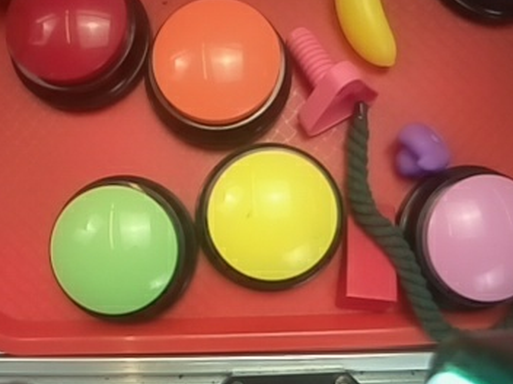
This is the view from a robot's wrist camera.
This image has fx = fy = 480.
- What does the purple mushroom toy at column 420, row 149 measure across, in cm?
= 2.9
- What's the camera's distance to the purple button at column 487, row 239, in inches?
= 10.3
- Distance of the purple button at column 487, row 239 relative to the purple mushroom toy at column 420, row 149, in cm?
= 6.2
